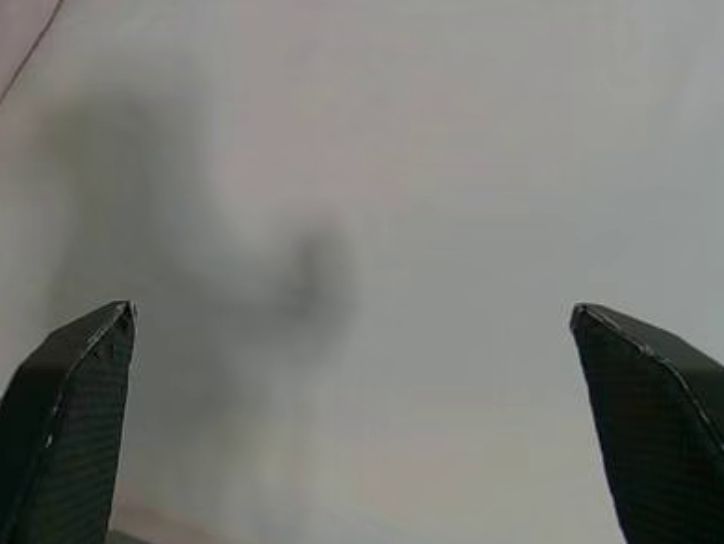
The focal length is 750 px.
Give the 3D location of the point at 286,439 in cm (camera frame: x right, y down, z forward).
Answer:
(-2.6, 5.6, 25.3)

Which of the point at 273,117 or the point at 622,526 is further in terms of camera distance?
the point at 273,117

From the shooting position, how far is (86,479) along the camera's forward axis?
85mm

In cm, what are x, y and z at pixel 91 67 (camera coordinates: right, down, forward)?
(-10.5, -7.9, 28.0)

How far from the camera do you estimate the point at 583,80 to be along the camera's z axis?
0.931 feet

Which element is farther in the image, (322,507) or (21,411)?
(322,507)

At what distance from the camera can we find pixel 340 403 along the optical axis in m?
0.255

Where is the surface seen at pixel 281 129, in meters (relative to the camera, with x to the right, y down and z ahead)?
(-0.030, -0.054, 0.278)

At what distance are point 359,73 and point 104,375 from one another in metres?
0.211

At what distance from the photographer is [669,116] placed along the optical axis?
0.277 metres

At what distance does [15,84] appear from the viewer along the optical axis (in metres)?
0.276

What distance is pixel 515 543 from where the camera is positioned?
0.787 feet

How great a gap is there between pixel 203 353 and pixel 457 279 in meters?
0.092

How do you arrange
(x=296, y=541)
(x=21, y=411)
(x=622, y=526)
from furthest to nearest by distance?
(x=296, y=541)
(x=622, y=526)
(x=21, y=411)

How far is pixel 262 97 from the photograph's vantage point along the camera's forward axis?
280 millimetres

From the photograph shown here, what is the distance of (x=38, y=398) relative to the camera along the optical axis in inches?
3.12

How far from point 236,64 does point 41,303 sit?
11.6 centimetres

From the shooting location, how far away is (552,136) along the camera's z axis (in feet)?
0.914

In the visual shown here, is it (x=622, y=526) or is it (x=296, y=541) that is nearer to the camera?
(x=622, y=526)

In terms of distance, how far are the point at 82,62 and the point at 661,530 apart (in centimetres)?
26.2

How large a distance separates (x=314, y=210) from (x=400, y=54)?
7.0 cm

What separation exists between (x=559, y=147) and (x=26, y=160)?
0.647 feet

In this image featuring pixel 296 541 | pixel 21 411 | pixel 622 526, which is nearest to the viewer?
pixel 21 411
